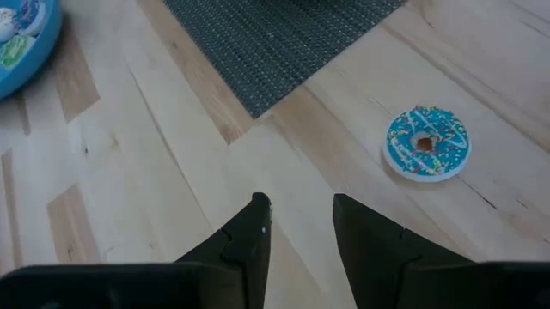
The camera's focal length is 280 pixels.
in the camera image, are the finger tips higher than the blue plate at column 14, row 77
No.

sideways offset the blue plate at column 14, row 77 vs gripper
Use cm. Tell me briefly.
For the blue plate: 30.0 centimetres to the left.

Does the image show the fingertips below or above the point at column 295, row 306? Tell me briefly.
The fingertips appear above the point at column 295, row 306 in the image.

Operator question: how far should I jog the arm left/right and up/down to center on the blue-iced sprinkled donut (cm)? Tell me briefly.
Approximately 8.2 centimetres to the right and 0.1 centimetres up.

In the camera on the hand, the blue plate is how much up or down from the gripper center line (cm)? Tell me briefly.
3.0 centimetres up relative to the gripper axis.

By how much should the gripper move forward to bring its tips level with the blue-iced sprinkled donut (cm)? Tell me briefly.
6.7 centimetres more.

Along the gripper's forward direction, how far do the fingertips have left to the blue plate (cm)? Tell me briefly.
22.1 centimetres ahead.

